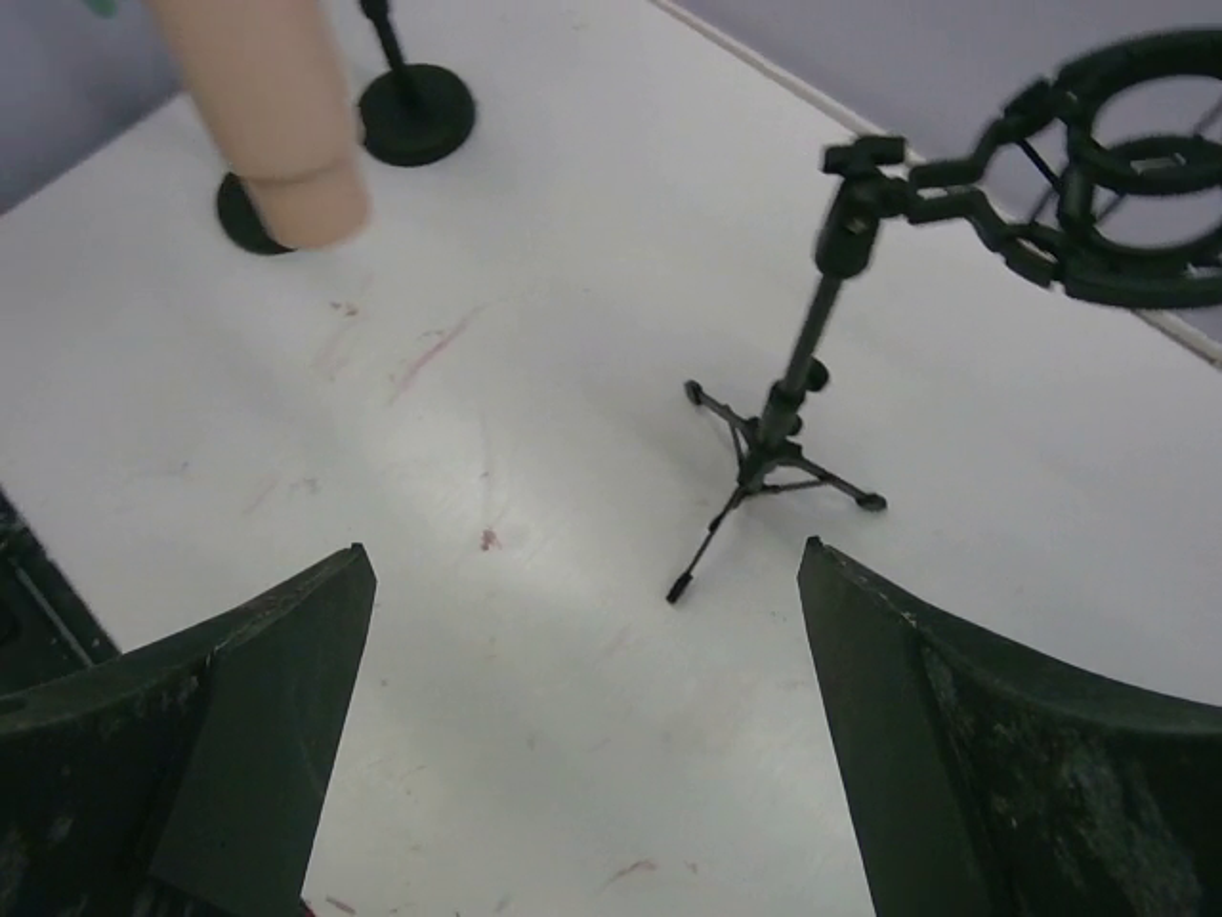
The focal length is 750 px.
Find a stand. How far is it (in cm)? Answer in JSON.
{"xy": [417, 109], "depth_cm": 66.2}
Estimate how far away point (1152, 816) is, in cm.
5.4
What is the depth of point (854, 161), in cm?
24.6
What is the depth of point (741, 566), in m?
0.519
